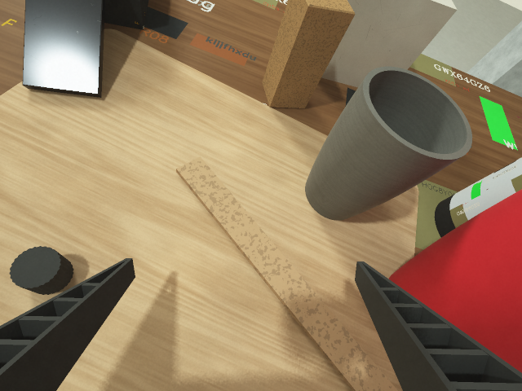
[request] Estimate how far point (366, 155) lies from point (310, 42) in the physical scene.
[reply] ~4 inches
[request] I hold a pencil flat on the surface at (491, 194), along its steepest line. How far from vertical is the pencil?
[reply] ~0°
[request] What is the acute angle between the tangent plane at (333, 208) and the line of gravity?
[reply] ~9°
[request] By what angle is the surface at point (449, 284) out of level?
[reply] ~82°
